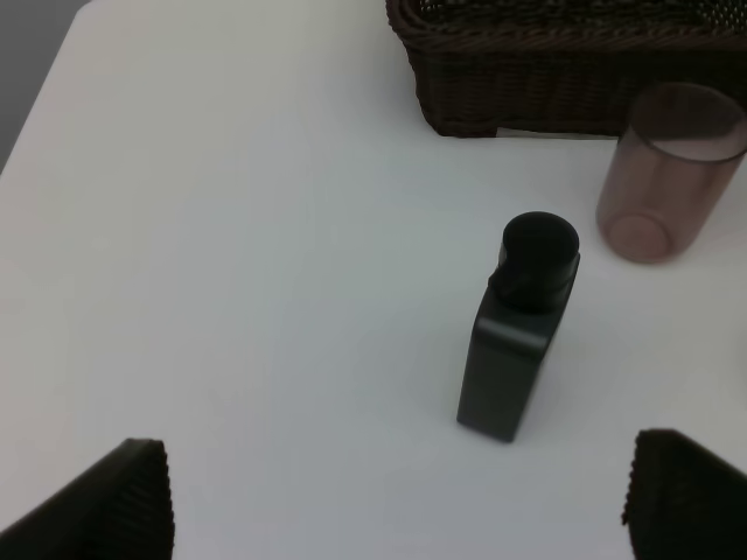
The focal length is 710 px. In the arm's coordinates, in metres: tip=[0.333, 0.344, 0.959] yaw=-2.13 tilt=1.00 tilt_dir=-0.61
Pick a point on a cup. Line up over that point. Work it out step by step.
Cup: pixel (672, 175)
Going straight down, the gripper lands: below the image
Error right in the image ≈ 0.167 m
Error up in the image ≈ 0.213 m
Image right, in the arm's axes = (cos(yaw), sin(yaw)) = (cos(-2.13), sin(-2.13)) = (-0.531, -0.848)
Image up, in the arm's axes = (-sin(yaw), cos(yaw)) = (0.848, -0.531)
Move = error right × image right + error up × image up = 0.167 × (-0.531, -0.848) + 0.213 × (0.848, -0.531) = (0.092, -0.255) m
New position = tip + move = (0.333, 0.344) + (0.092, -0.255) = (0.425, 0.089) m
Length of the move = √(0.092² + (-0.255)²) = 0.271 m
Already lined up (within 0.02 m)? 0.271 ≥ 0.02, so no
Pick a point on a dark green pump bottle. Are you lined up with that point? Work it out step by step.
Dark green pump bottle: pixel (519, 327)
Going straight down, the gripper lands: below the image
Error right in the image ≈ 0.067 m
Error up in the image ≈ 0.107 m
Image right, in the arm's axes = (cos(yaw), sin(yaw)) = (cos(-2.13), sin(-2.13)) = (-0.531, -0.848)
Image up, in the arm's axes = (-sin(yaw), cos(yaw)) = (0.848, -0.531)
Move = error right × image right + error up × image up = 0.067 × (-0.531, -0.848) + 0.107 × (0.848, -0.531) = (0.055, -0.114) m
New position = tip + move = (0.333, 0.344) + (0.055, -0.114) = (0.388, 0.230) m
Length of the move = √(0.055² + (-0.114)²) = 0.127 m
Lined up (within 0.02 m)? 0.127 ≥ 0.02, so no
